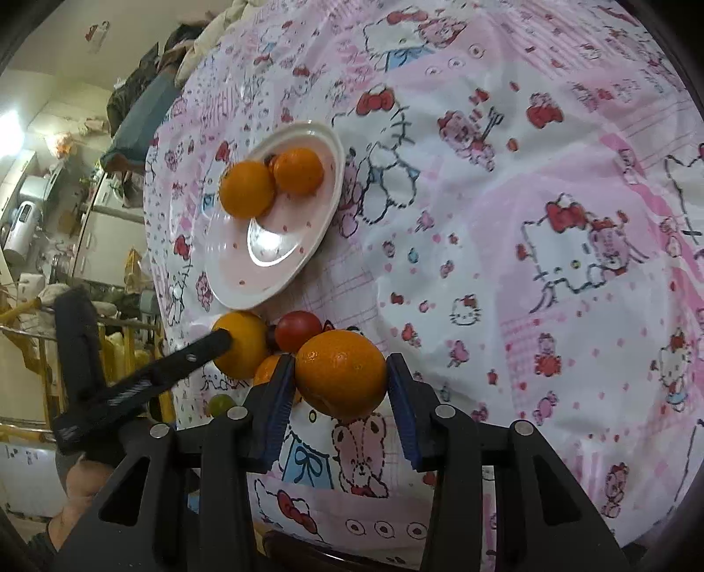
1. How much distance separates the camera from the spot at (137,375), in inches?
4.9 in
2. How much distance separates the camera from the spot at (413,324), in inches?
5.9 in
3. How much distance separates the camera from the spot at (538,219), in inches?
4.5 in
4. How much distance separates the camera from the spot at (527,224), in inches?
4.7 in
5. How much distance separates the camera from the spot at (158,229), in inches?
17.7 in
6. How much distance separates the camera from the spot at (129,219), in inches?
78.2 in
